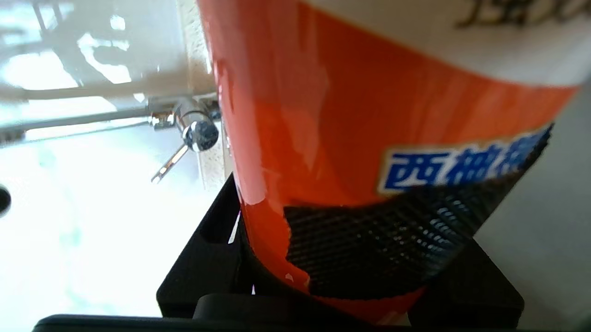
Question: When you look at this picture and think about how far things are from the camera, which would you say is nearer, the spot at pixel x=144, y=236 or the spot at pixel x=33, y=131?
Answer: the spot at pixel x=33, y=131

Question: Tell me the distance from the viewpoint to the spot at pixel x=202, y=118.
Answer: roughly 38.4 cm

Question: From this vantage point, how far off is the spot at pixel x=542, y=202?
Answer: roughly 28.9 cm

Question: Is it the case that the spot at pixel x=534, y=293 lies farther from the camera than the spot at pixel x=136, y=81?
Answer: no

